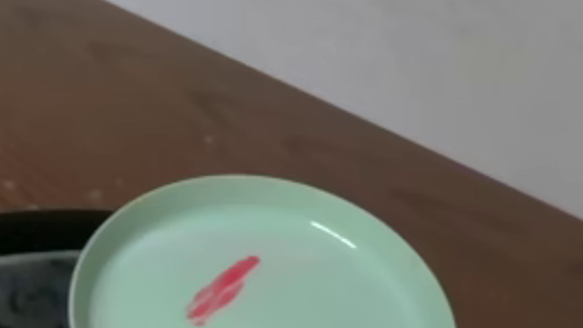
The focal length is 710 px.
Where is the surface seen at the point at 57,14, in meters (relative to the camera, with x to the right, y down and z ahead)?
(-0.218, -0.140, 0.668)

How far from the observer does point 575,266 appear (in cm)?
52.2

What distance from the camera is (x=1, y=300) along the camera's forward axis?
33.1 cm

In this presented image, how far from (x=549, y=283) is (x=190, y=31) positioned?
413mm

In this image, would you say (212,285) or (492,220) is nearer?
(212,285)

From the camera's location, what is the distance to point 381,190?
1.788ft

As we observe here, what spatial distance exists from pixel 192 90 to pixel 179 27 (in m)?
0.129

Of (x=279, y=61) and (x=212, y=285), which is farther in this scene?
(x=279, y=61)

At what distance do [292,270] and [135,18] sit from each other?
0.426m

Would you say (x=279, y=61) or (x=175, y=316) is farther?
(x=279, y=61)

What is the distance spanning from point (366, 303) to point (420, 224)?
15.5cm

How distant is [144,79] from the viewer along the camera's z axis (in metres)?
0.596

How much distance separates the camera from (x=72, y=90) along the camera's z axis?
21.49 inches

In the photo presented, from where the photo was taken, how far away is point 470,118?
611mm

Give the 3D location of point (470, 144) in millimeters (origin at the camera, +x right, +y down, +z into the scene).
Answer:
(159, -17, 620)

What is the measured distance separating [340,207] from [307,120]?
22.1cm

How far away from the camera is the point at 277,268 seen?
37.8 cm

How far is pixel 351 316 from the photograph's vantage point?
1.192ft

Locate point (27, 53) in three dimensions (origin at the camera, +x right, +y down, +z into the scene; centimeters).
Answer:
(-21.5, -9.0, 58.1)

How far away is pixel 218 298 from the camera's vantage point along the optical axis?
35.3cm

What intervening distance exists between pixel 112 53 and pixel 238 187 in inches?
11.09
